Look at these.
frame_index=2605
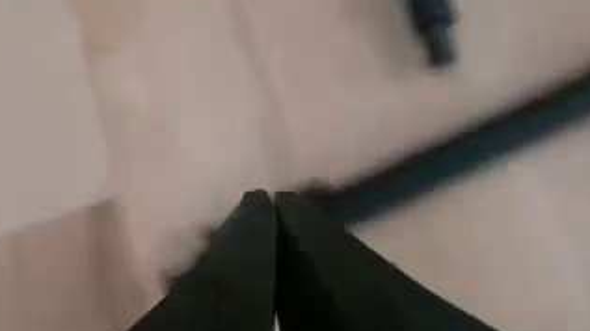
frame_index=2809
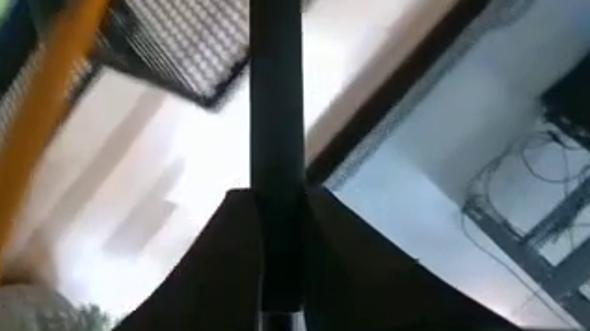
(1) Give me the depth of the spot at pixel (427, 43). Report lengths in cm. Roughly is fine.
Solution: 37 centimetres
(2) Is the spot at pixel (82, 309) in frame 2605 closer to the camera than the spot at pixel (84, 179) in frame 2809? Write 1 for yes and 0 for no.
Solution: 1
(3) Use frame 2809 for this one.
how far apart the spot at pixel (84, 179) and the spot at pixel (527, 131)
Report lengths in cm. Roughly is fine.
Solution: 279 centimetres
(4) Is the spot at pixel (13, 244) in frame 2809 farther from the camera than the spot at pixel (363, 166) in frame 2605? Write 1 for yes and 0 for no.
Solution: 1
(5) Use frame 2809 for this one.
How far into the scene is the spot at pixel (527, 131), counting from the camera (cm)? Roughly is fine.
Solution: 283 centimetres
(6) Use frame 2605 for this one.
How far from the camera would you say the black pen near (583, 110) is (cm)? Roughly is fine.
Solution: 13 centimetres
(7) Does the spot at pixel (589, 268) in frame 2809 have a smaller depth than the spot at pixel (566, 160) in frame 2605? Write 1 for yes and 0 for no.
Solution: 0
